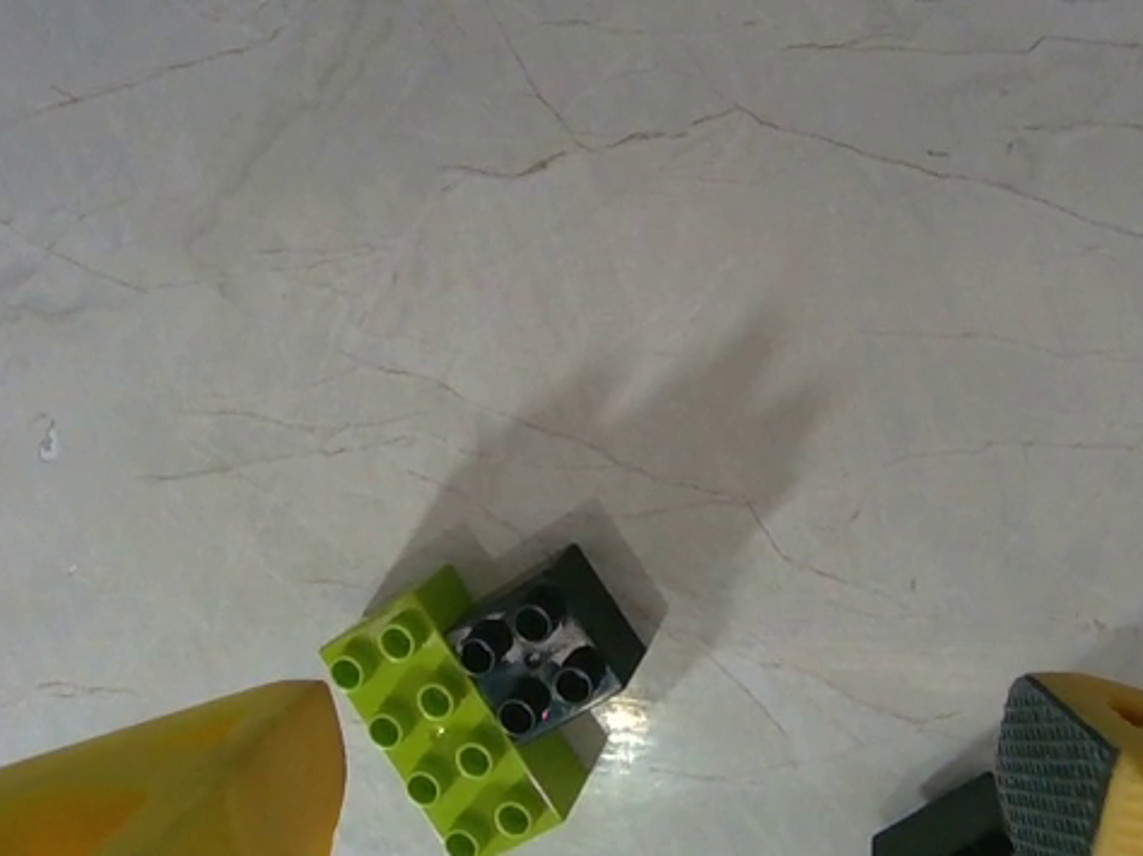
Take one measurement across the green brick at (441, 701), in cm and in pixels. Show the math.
Actual size: about 6.1 cm
Opposite edges: (383, 612), (531, 838)
Size in the image = sqrt((531 - 383)^2 + (838 - 612)^2) = 270 px
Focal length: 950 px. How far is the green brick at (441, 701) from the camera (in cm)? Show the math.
Distance from the camera = focal length * actual size / size in the image = 950 * 6.1 / 270 = 21.5 cm
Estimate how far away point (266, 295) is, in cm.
23.4
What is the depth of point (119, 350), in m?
0.246
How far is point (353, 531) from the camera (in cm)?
23.8
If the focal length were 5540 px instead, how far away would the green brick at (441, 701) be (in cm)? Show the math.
Distance from the camera = focal length * actual size / size in the image = 5540 * 6.1 / 270 = 125.2 cm
